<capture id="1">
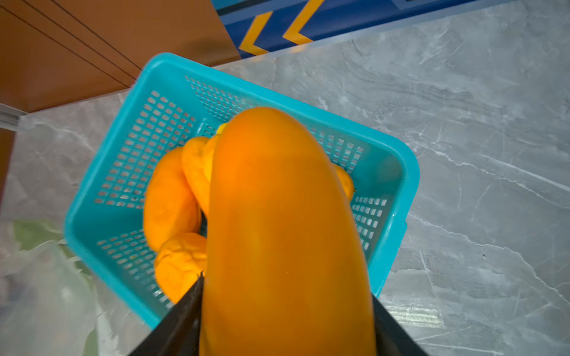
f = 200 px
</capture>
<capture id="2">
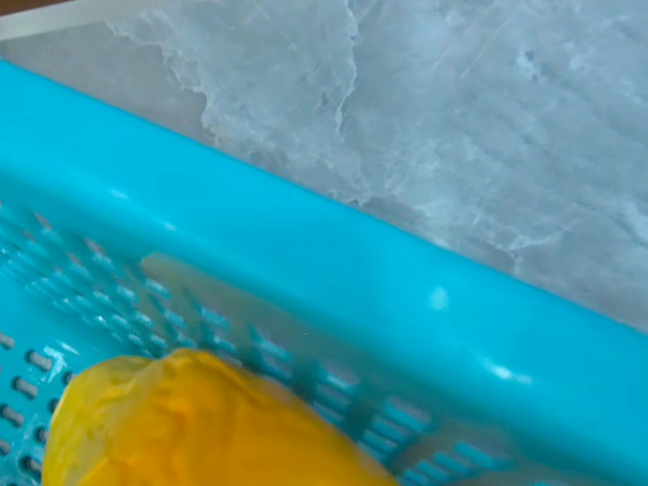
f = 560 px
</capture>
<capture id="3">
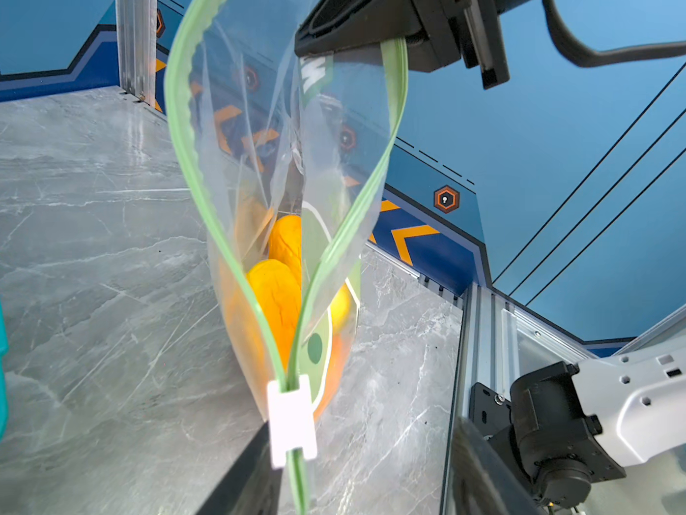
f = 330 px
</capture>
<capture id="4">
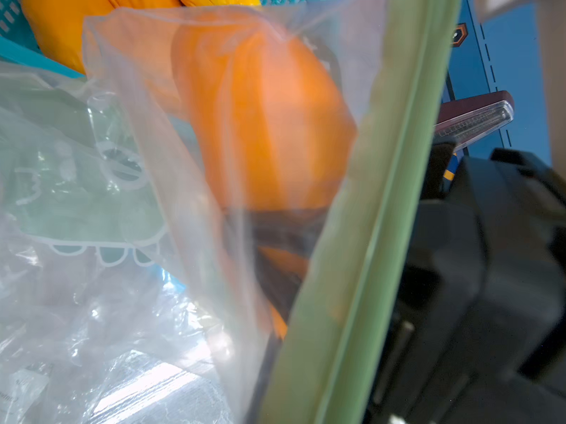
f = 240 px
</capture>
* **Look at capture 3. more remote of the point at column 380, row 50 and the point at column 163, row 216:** the point at column 163, row 216
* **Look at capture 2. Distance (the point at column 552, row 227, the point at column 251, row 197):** 0.13 m
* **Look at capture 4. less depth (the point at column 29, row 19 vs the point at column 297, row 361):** the point at column 297, row 361
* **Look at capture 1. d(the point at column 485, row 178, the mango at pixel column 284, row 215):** 0.32 m
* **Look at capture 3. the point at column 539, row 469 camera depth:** 0.28 m
